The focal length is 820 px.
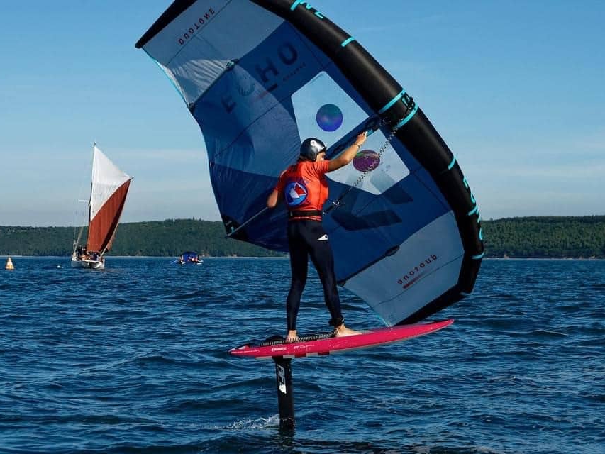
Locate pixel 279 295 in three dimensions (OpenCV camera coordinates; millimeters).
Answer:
(-1136, 3428, 41296)

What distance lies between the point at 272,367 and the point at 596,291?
116 feet

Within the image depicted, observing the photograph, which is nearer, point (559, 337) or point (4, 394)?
point (4, 394)

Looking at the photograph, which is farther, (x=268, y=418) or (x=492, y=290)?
(x=492, y=290)

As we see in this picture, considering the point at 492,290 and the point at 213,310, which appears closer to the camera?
the point at 213,310

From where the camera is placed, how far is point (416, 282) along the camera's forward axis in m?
11.6

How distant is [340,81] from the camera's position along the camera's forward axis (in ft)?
32.7

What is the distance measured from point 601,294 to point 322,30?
3719cm

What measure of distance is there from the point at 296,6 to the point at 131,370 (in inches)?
358

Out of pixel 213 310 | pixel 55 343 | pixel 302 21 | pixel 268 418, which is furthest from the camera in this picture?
pixel 213 310

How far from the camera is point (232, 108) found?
10.8 metres

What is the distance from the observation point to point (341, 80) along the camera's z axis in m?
9.96

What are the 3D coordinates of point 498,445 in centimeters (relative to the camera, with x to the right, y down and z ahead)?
(254, 282, 1061)

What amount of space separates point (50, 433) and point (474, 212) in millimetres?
6321

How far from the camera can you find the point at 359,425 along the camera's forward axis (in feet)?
38.1

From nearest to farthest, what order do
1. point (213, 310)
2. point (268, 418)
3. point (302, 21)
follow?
point (302, 21) < point (268, 418) < point (213, 310)

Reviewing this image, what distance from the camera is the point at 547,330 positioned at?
2311 centimetres

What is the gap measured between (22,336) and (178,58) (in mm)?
13266

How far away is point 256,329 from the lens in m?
23.4

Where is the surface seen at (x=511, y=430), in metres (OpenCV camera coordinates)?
(2.88, 2.82, 11.36)

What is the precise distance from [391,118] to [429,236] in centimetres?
205

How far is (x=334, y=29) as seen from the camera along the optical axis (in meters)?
9.45

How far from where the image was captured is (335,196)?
11.2 m
